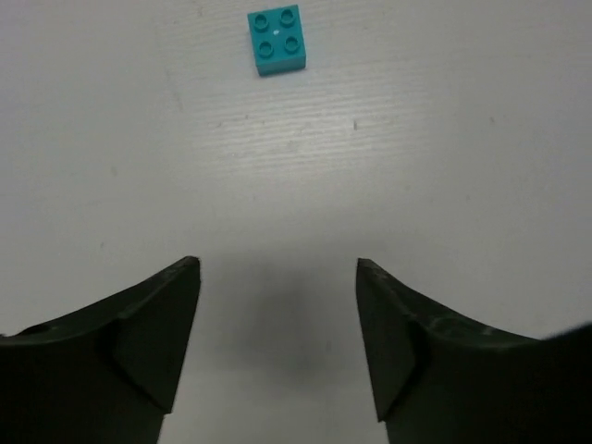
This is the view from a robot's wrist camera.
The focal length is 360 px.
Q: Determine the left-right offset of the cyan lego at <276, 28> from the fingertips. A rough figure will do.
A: 4 millimetres left
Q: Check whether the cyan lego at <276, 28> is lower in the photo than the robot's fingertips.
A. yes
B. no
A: B. no
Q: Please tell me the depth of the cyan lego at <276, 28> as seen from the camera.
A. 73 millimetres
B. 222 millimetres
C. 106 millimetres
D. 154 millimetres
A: B. 222 millimetres
